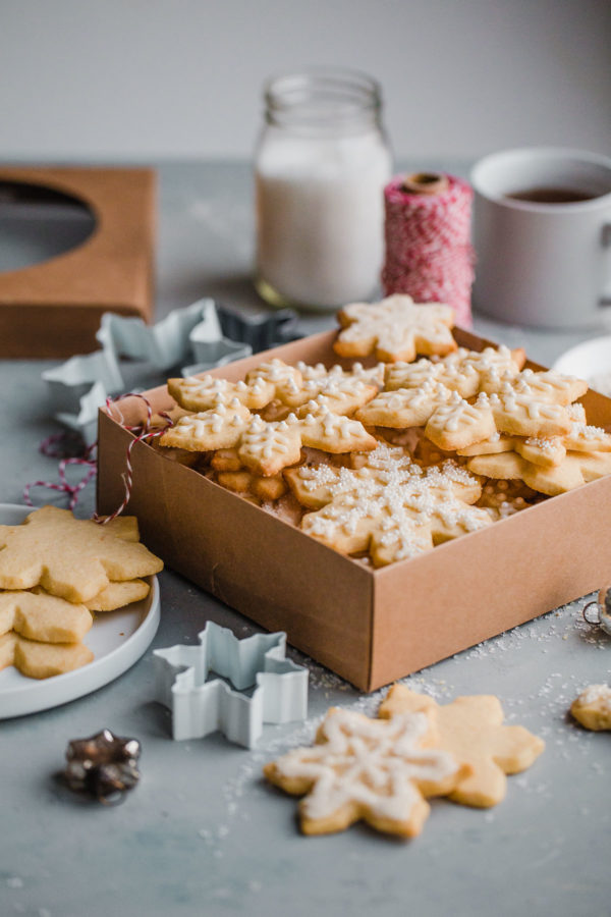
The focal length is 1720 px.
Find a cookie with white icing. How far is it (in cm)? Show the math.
Position in the image: (368, 773)
Opposite edges: (268, 779), (467, 767)
Size in the image = sqrt((467 - 268)^2 + (779 - 767)^2) = 199 px
Actual size: about 7.4 cm
Depth = focal length * actual size / size in the image = 1720 * 7.4 / 199 = 64.0 cm
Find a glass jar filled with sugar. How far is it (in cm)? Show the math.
Position in the image: (320, 189)
Opposite edges: (316, 309), (326, 68)
Size in the image = sqrt((326 - 316)^2 + (309 - 68)^2) = 241 px
Actual size: about 13.2 cm
Depth = focal length * actual size / size in the image = 1720 * 13.2 / 241 = 94.2 cm
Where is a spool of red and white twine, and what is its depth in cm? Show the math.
Position in the image: (429, 239)
Opposite edges: (421, 172), (457, 323)
Size in the image = sqrt((457 - 421)^2 + (323 - 172)^2) = 155 px
Actual size: about 8.1 cm
Depth = focal length * actual size / size in the image = 1720 * 8.1 / 155 = 89.9 cm
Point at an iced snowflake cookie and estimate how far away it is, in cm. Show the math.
Position in the image: (268, 434)
Opposite edges: (160, 438), (372, 436)
Size in the image = sqrt((372 - 160)^2 + (438 - 436)^2) = 212 px
Actual size: about 8.8 cm
Depth = focal length * actual size / size in the image = 1720 * 8.8 / 212 = 71.4 cm
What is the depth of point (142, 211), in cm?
102.0
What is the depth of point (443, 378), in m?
0.744
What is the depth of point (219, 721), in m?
0.672
